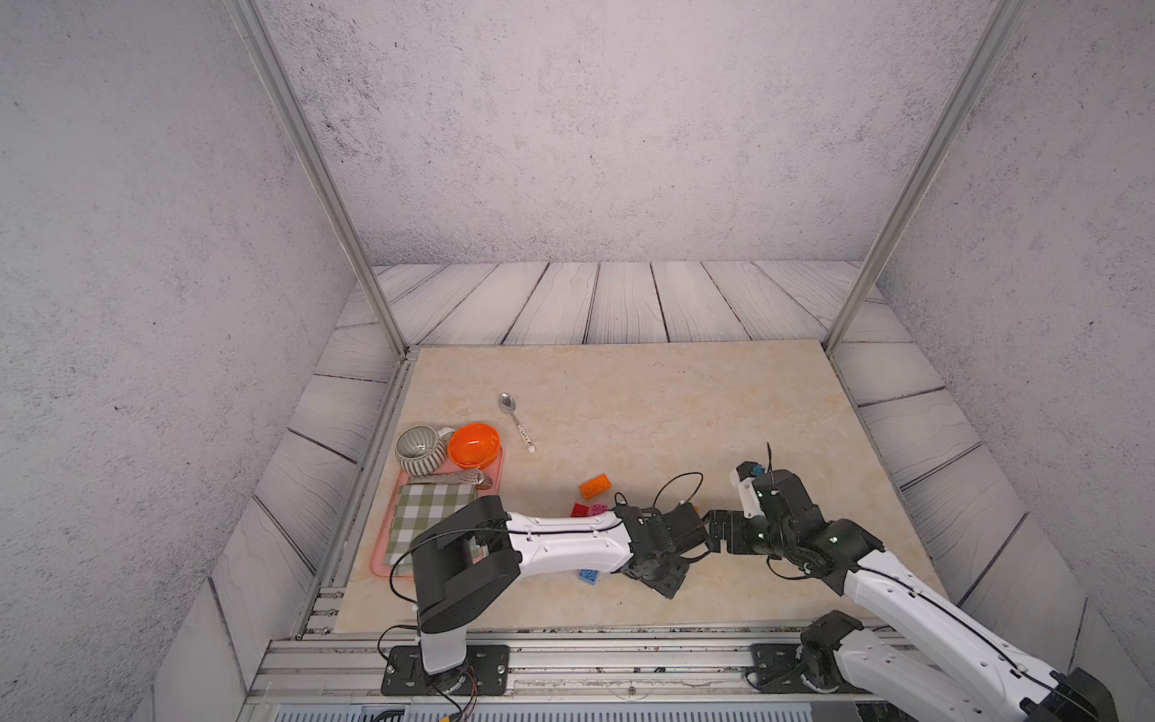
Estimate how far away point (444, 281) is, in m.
1.12
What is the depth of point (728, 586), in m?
0.84
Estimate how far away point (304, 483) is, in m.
0.86
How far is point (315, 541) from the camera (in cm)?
90.0
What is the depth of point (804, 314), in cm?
120.5
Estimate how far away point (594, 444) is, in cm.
104.1
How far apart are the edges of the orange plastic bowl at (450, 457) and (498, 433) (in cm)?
11.2
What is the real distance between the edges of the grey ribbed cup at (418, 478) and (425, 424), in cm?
12.0
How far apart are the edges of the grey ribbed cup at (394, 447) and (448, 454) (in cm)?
12.4
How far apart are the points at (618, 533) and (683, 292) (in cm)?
73.4
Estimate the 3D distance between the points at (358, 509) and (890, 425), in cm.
119.3
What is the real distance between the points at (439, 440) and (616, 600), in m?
0.48
